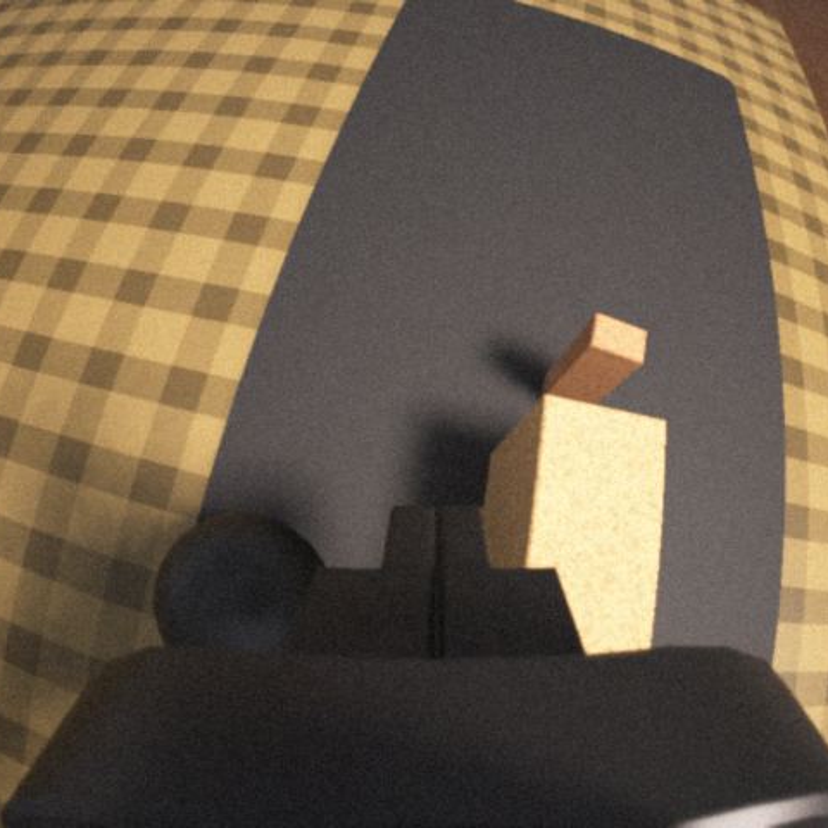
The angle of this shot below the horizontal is 71 deg.
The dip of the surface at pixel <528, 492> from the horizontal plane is 89 deg.
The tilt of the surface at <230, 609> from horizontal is 6 deg.
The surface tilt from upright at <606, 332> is 90 deg.
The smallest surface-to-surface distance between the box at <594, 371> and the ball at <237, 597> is 119 mm.
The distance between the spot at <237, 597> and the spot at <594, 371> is 154 mm.
